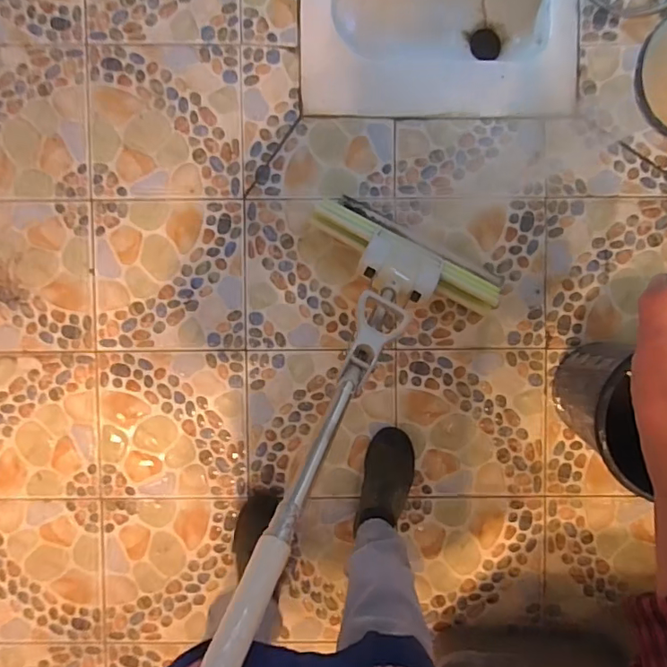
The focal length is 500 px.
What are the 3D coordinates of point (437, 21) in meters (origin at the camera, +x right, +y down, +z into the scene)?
(0.231, -0.688, 1.067)

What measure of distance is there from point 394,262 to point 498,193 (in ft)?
0.92

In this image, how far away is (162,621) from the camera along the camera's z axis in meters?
1.06

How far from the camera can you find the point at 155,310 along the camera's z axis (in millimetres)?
1022

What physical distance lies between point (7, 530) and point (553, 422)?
112.3 cm

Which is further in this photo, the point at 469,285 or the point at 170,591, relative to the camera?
the point at 170,591

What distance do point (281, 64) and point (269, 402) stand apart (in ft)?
2.21

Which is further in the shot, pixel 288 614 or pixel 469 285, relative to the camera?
pixel 288 614

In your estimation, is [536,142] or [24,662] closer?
[536,142]

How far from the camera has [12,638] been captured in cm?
108.8

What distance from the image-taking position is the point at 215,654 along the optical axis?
441 mm

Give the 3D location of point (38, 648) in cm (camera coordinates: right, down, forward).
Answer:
(-59.6, 63.9, 108.4)

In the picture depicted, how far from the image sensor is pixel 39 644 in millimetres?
1082

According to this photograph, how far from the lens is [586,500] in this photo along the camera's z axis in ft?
3.28

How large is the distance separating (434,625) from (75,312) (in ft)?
3.12

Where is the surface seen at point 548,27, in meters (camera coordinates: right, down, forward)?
(0.439, -0.625, 0.976)

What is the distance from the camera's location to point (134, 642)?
1069mm

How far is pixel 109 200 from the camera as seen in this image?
100.7cm

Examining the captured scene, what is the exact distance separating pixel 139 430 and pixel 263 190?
1.783ft

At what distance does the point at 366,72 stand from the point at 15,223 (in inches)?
29.59

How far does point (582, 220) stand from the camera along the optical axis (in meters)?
0.96
